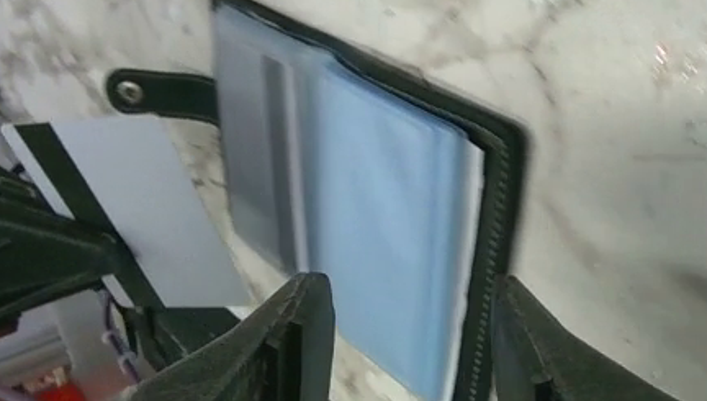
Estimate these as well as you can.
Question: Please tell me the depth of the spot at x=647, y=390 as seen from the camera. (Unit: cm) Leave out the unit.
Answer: 8.2

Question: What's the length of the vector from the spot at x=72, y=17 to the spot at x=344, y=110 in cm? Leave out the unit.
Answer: 29.5

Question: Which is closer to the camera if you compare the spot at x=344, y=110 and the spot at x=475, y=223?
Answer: spot at x=475, y=223

